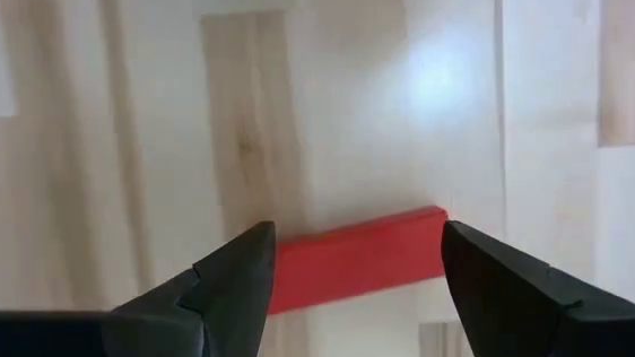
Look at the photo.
distance from camera to the point at <313, 163>?
Answer: I'd estimate 16.3 cm.
If I'm looking through this camera, how far away is the point at <402, 210>?
Answer: Around 16.4 cm.
Need depth of the point at <476, 153> from the camera.
Answer: Its depth is about 15.9 cm.
As seen in the photo, which lies farther from the camera: the point at <199, 279> or the point at <168, 192>?
Answer: The point at <168, 192>, I'd say.
Distance, the point at <476, 153> to the point at <402, 210>?
Answer: I get 4.1 cm.
The point at <498, 32> and the point at <307, 254>: distance?
Answer: Best guess: 12.4 cm.
Tell me if the point at <498, 32> is beyond 20 cm from the camera.
Answer: no
